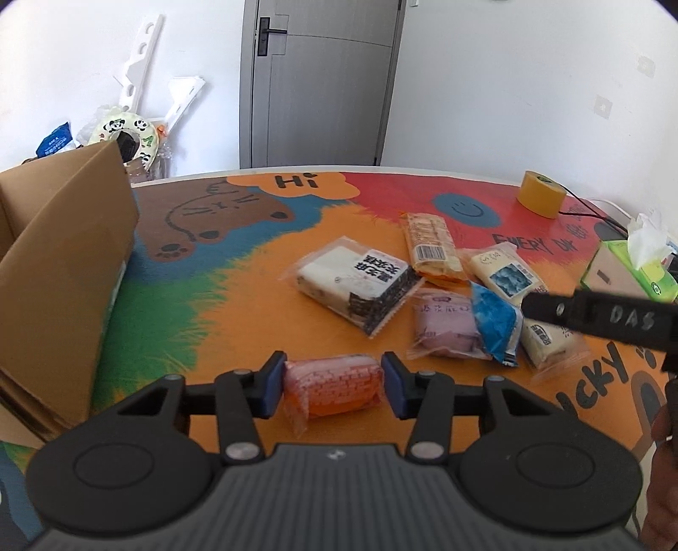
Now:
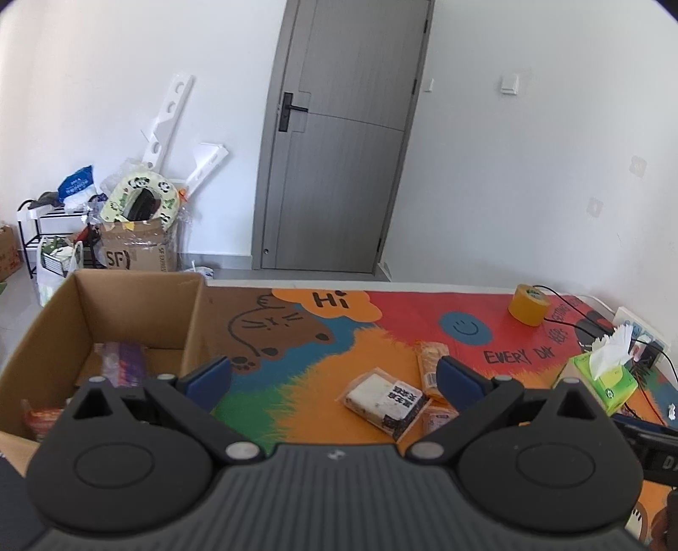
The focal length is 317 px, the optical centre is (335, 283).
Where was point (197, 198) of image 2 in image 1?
[179, 134]
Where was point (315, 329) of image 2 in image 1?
[272, 208]
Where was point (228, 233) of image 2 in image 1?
[213, 164]
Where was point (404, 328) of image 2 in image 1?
[388, 206]
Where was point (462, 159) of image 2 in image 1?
[455, 67]
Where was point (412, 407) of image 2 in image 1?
[391, 282]
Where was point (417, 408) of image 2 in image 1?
[401, 288]
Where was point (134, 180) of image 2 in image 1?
[109, 124]
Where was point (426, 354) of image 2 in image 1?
[414, 225]
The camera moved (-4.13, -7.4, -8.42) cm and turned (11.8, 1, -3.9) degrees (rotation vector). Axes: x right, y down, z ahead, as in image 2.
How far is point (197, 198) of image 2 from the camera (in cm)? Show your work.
Same point in image 1: (179, 134)
Lens distortion: too large to triangulate
Depth ≈ 163.7 cm
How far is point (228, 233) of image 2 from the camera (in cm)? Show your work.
Same point in image 1: (213, 164)
Lens distortion: too large to triangulate
Depth ≈ 179.6 cm
